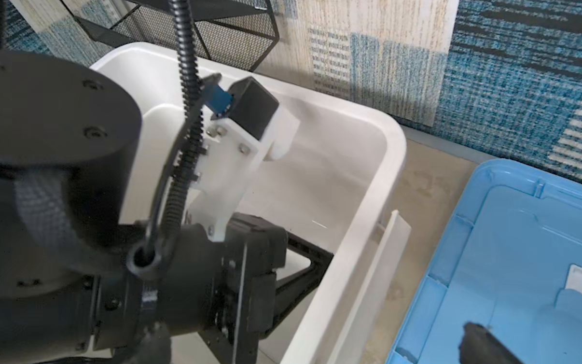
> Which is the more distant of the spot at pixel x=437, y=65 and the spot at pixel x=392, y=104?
The spot at pixel x=392, y=104
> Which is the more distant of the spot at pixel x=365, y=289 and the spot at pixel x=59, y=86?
The spot at pixel x=365, y=289
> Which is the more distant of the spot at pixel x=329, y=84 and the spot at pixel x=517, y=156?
The spot at pixel x=329, y=84
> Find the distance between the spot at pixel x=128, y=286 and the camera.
15.7 cm
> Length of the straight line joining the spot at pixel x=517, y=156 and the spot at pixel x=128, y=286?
44.6 cm
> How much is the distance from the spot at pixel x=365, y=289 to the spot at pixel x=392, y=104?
35.0 cm
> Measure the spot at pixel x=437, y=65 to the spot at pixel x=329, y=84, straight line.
17.5 cm
